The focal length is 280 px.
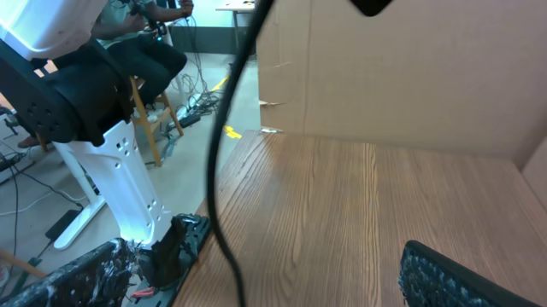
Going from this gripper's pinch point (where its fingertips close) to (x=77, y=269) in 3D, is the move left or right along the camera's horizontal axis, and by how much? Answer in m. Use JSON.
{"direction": "left", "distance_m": 0.049}

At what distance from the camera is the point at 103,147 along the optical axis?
306mm

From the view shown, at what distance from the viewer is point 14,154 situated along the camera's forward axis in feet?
7.375

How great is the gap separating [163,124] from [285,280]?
2.399m

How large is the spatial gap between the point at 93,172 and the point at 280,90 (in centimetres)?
62.2

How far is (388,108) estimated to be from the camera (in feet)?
2.669

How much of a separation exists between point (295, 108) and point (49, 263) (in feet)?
5.288

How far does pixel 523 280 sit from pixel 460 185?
0.259m

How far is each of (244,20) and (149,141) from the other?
2537 millimetres

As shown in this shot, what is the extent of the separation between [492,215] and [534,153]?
243 millimetres

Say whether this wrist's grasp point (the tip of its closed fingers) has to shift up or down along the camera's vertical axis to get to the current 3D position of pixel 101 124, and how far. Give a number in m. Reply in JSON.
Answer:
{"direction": "up", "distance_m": 0.065}

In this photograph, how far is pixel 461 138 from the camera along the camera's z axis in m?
0.807

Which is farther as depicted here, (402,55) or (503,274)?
(402,55)

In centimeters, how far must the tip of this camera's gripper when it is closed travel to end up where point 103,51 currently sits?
31.8

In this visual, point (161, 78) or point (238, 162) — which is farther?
point (161, 78)

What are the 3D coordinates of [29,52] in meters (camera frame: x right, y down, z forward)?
(-0.212, -0.088, 0.242)

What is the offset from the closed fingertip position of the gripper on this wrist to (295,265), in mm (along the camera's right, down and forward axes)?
(49, 194, 461)

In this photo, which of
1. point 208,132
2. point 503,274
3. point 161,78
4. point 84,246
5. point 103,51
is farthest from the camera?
point 208,132

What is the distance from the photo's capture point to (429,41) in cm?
68.3

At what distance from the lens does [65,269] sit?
7.0cm

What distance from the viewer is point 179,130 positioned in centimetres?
257.3

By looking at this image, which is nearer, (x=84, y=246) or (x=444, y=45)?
(x=444, y=45)

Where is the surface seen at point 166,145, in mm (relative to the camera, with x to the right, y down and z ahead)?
(-916, -60, 2420)

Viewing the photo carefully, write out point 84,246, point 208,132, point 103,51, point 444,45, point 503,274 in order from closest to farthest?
1. point 103,51
2. point 503,274
3. point 444,45
4. point 84,246
5. point 208,132

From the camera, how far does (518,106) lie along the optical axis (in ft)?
2.352

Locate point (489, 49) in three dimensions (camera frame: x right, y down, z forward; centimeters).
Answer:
(52.6, -24.7, 66.1)

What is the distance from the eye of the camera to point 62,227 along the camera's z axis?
5.435 ft
